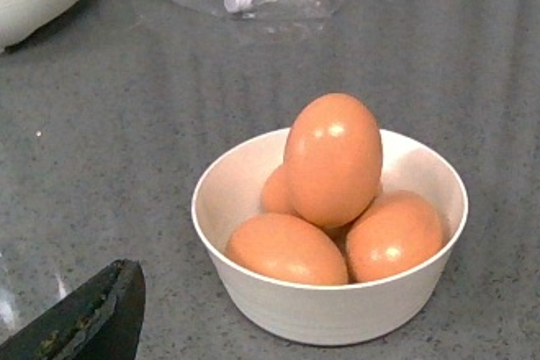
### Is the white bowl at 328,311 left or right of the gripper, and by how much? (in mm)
left: 14 mm

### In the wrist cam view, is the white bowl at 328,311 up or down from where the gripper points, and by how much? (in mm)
down: 111 mm

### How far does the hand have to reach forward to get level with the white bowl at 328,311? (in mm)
~106 mm

